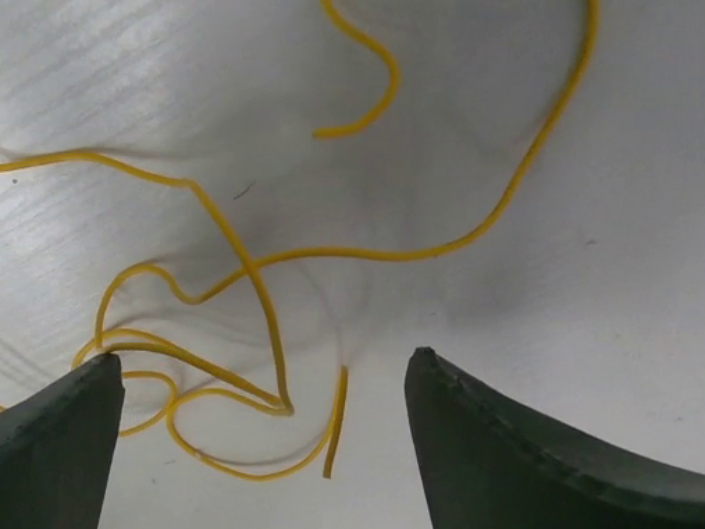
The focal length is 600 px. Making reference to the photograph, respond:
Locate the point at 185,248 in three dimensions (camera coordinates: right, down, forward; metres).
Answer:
(-0.045, -0.004, 0.155)

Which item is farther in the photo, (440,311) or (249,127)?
(440,311)

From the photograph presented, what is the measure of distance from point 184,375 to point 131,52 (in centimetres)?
9.7

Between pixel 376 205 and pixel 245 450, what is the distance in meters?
0.102

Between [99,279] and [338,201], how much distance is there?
7.1 cm

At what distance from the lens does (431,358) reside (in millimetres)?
135

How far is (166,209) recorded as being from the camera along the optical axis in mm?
149

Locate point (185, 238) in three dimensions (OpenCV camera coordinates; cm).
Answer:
(-4.4, -0.7, 15.4)

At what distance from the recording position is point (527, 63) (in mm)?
132

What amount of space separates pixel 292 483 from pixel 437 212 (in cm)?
11.6

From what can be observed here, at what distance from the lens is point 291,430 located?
7.68 inches

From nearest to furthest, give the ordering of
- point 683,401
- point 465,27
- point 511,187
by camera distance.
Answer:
1. point 465,27
2. point 511,187
3. point 683,401

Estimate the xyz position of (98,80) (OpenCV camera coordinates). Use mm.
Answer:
(-58, -42, 130)

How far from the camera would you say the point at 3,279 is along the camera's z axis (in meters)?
0.160

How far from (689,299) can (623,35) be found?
7.3 cm

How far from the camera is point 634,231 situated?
0.508 feet

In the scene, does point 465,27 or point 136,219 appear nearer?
point 465,27

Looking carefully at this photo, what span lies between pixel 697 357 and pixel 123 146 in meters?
0.162

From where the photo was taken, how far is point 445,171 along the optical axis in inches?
5.72

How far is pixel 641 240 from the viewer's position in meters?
0.156

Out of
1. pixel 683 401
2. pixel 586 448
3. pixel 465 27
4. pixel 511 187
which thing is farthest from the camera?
pixel 683 401

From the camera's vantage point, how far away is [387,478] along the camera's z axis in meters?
0.208

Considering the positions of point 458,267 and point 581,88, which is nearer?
point 581,88
